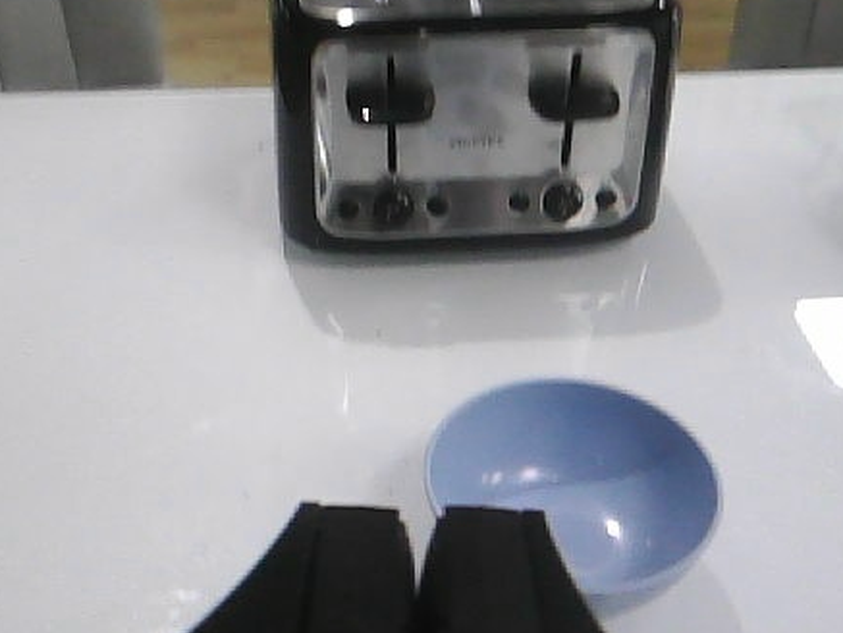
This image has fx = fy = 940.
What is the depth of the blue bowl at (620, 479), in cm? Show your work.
Physical span ≈ 12.8 cm
Edge pixels: (457, 410), (698, 543)
Apparent span = √((698 − 457)² + (543 − 410)²) = 275 px
Depth = focal length × physical span ÷ apparent span = 940 × 12.8 ÷ 275 = 43.8 cm
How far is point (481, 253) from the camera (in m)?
0.664
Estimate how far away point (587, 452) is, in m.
0.487
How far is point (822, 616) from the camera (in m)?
0.438
